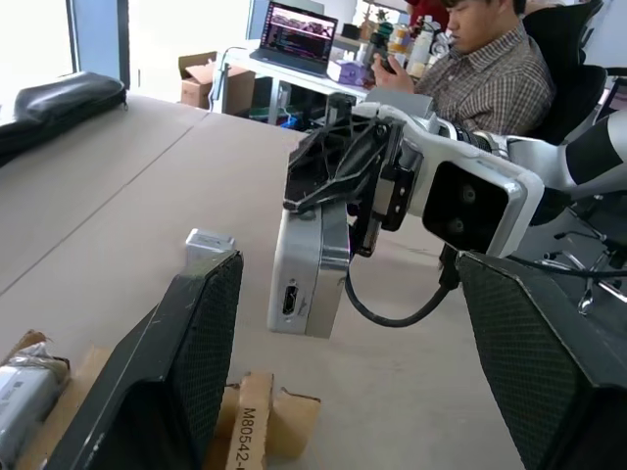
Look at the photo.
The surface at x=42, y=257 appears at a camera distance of 12.3 in.
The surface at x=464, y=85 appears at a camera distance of 38.9 in.
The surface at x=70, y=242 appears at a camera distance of 13.1 in.
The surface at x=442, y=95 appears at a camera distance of 41.4 in.
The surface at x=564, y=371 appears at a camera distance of 2.4 in.
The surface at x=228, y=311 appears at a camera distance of 3.6 in.
